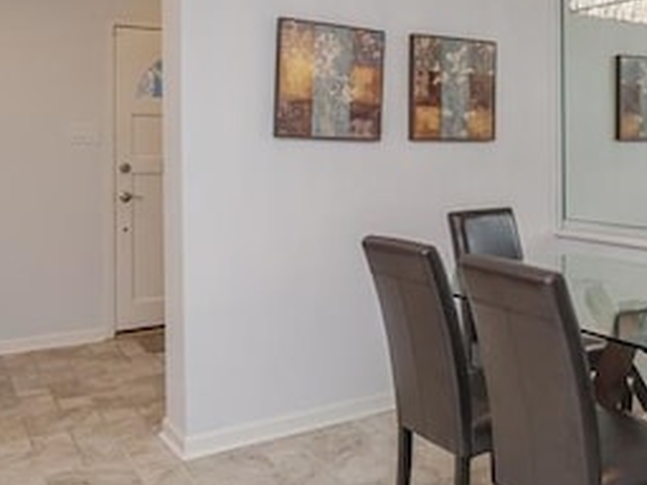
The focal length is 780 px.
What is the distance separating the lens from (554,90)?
417 cm

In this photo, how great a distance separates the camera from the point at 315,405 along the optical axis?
371 cm

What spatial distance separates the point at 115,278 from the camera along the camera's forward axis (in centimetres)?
540

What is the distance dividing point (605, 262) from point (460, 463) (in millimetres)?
1470

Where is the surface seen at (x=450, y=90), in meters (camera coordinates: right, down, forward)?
(0.64, -0.77, 3.84)

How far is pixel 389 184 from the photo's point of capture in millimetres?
3766

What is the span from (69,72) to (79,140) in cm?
43

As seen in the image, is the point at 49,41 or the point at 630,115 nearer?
the point at 630,115

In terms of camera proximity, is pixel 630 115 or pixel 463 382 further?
pixel 630 115

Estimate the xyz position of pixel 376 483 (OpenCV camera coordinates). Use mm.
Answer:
(222, 885, 3054)

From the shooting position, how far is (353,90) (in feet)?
11.8

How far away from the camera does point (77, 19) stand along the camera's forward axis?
16.7 ft

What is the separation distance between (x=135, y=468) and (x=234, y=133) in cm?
136

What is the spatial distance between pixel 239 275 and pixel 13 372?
1.90 meters

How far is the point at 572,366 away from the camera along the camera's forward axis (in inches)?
68.4

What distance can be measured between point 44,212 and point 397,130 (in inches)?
97.3

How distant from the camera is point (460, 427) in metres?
2.31

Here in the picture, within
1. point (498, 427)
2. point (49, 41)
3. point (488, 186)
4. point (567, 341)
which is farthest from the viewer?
point (49, 41)

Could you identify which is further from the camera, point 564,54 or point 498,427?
point 564,54

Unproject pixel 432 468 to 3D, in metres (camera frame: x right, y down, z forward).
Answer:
(0.45, 0.87, 3.16)

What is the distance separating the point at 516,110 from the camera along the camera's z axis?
4076 mm

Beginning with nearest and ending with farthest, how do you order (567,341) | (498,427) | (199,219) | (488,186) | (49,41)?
(567,341)
(498,427)
(199,219)
(488,186)
(49,41)

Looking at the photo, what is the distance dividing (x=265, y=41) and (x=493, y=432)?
2.00m
